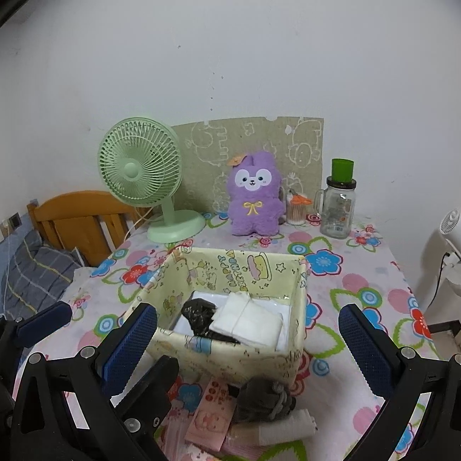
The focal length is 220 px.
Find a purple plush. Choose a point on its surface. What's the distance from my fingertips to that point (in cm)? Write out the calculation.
Where the fingertips would meet: pixel (249, 303), depth ≈ 12.9 cm
Purple plush: pixel (256, 209), depth ≈ 50.9 cm
Ahead = object depth - fingertip depth = 50.9 - 12.9 = 38.0 cm
Right of the fingertips ≈ 1.9 cm
Down from the fingertips ≈ -11.6 cm
Straight-line distance = √(ahead² + right² + down²) = √(38.0² + 1.9² + (-11.6)²) = 39.8 cm
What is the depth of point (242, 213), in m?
0.52
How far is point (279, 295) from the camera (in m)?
0.32
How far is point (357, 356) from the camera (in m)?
0.08
